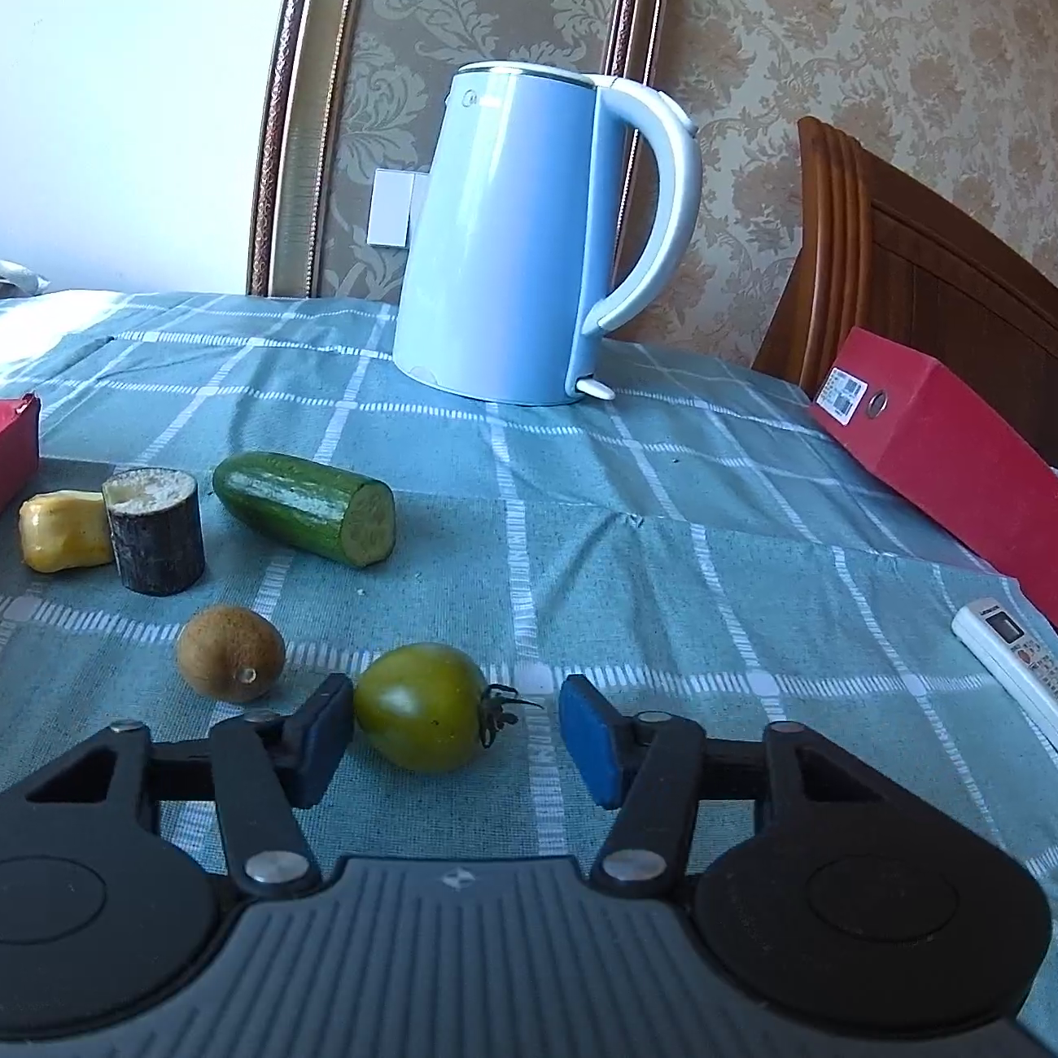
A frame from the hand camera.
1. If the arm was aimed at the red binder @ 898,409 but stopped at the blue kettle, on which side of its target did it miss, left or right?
left
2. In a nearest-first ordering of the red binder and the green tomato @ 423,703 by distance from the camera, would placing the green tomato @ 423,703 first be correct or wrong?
correct
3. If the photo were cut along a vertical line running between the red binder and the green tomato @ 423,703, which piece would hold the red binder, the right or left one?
right
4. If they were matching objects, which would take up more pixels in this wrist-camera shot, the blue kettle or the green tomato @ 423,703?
the green tomato
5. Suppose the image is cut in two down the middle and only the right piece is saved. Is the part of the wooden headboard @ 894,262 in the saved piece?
yes
